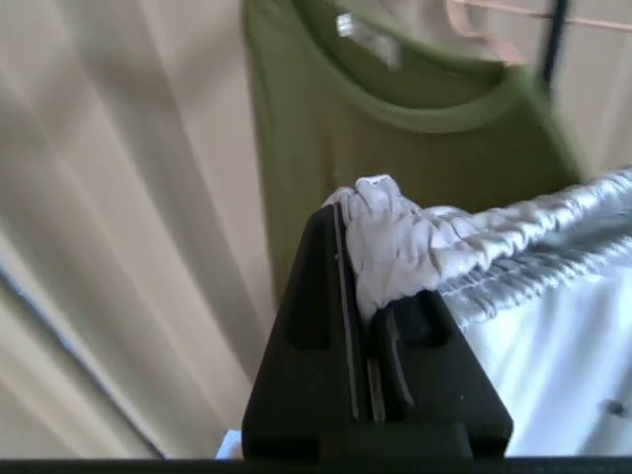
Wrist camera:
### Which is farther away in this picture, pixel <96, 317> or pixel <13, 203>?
Pixel <96, 317>, it's more distant.

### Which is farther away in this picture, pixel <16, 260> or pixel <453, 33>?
Pixel <453, 33>, it's more distant.

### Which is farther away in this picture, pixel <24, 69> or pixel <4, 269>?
Pixel <4, 269>, it's more distant.

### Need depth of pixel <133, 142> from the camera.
The camera is 44.8cm from pixel <133, 142>.

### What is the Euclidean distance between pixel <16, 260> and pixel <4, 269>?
They're about 1.4cm apart.

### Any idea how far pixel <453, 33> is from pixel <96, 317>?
Roughly 60.0cm.

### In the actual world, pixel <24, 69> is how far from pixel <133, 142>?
Roughly 11.0cm.

